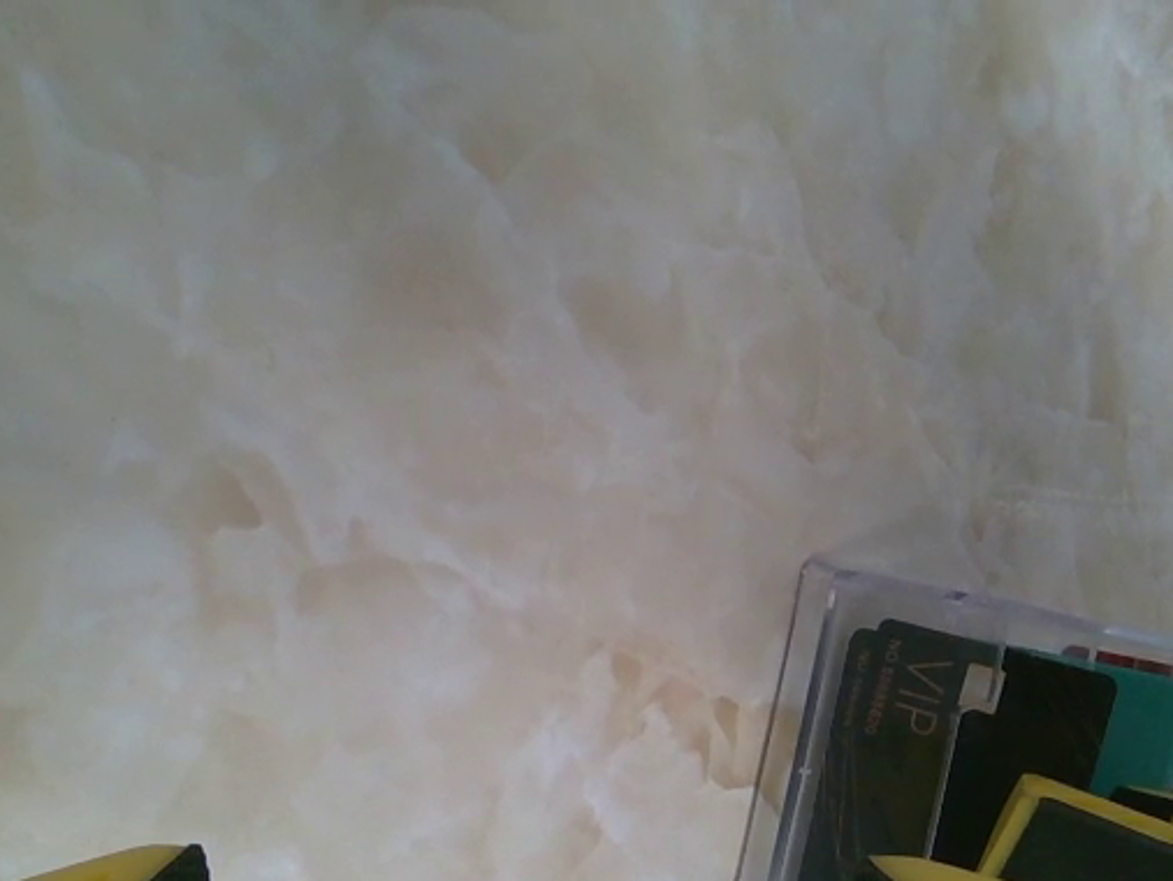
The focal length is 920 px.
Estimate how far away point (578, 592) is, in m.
0.196
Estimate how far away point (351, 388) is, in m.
0.162
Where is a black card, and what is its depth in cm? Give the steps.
Position in the image: (1055, 705)
Opposite edges: (956, 748), (1086, 785)
Apparent span = √((1086 − 956)² + (785 − 748)²) = 135 px
Physical span ≈ 3.1 cm
Distance from the camera = focal length × physical span ÷ apparent span = 920 × 3.1 ÷ 135 = 21.1 cm
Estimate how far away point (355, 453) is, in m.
0.164
